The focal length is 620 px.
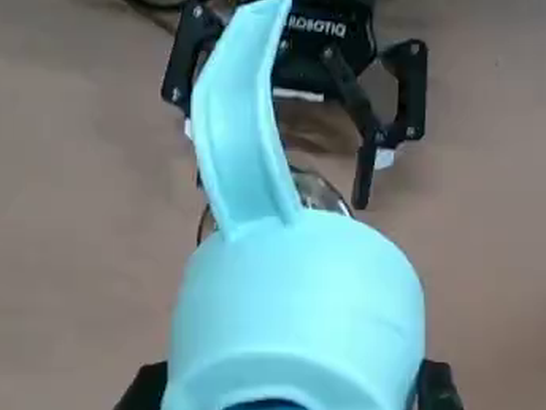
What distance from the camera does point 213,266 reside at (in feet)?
0.486

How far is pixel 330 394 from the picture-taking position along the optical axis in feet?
0.407

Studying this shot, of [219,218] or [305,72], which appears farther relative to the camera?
[305,72]

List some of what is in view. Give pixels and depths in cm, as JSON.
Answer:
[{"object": "light-blue lid", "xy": [291, 374], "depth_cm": 12.4}]

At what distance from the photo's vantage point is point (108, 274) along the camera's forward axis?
0.403 metres

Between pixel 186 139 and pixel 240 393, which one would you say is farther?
pixel 186 139

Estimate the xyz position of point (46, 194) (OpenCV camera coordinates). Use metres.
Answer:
(-0.140, -0.007, 0.399)

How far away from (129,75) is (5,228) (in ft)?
0.399

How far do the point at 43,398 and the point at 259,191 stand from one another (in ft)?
1.032

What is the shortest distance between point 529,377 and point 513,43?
23.5cm

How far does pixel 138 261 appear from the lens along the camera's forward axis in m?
0.403

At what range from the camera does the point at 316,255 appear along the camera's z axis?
0.143 metres

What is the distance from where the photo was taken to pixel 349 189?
1.346 feet

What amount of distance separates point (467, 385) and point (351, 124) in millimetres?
196

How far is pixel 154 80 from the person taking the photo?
1.316 ft

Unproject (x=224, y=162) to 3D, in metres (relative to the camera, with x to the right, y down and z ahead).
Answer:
(-0.011, -0.010, 0.147)

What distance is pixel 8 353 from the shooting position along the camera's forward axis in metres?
0.400

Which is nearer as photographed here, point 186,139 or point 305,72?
point 305,72
